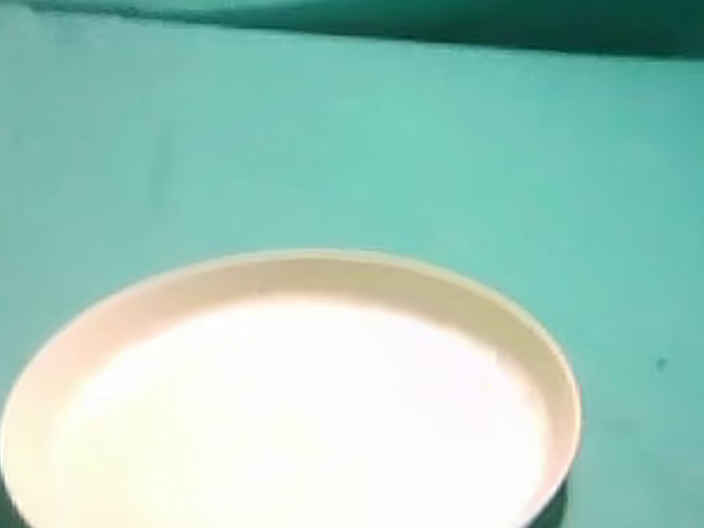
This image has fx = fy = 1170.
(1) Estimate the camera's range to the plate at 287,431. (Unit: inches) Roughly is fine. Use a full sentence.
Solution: Along the camera's viewing axis, the plate at 287,431 is 16 inches out.
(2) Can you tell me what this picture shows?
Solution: A pale, round, shallow dish with a raised rim sits on a teal-green surface, its inside washed out by bright light.
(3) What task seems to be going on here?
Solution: Unclear; perhaps approaching a dish
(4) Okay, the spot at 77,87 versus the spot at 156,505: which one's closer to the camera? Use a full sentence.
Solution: Out of the spot at 77,87 and the spot at 156,505, closest to the camera is the spot at 156,505.
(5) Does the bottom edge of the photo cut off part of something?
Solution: Yes, the round dish runs past the bottom edge.
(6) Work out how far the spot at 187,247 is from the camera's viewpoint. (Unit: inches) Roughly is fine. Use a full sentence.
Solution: The distance between the lens and the spot at 187,247 is 20 inches.
